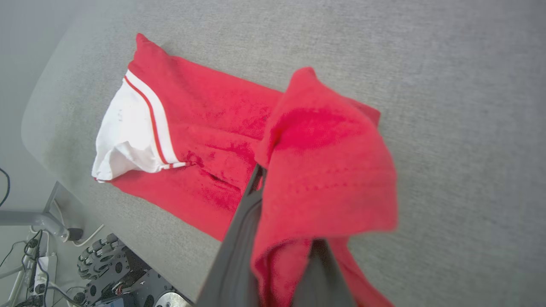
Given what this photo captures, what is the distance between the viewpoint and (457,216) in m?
0.13

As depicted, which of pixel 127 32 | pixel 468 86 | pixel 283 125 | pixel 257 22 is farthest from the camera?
pixel 127 32

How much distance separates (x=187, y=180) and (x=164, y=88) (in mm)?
103

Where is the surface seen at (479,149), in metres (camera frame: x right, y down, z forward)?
(0.137, -0.001, 0.132)

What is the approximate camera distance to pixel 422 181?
0.14m

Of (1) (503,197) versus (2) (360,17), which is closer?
(1) (503,197)

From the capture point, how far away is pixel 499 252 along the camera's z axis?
11.7 cm

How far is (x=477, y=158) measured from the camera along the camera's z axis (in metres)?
0.13

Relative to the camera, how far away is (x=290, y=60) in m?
0.20

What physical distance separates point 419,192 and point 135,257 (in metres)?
0.60

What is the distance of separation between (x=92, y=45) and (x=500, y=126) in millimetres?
566

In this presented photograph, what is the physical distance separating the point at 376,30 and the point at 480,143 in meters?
0.12

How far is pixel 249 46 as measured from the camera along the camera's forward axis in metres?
0.22

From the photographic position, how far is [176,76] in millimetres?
226

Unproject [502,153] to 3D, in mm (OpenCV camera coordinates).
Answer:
(149, 2, 127)

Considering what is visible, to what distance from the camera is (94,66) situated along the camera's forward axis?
341 mm

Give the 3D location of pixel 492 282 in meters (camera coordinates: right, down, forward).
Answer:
(0.133, 0.080, 0.116)

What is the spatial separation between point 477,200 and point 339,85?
0.405ft

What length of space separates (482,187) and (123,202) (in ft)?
1.12

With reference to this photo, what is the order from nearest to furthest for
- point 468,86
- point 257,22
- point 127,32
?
1. point 468,86
2. point 257,22
3. point 127,32

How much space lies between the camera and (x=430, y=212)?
0.439 ft

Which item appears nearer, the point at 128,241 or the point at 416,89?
the point at 416,89

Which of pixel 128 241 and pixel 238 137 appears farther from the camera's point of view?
pixel 128 241
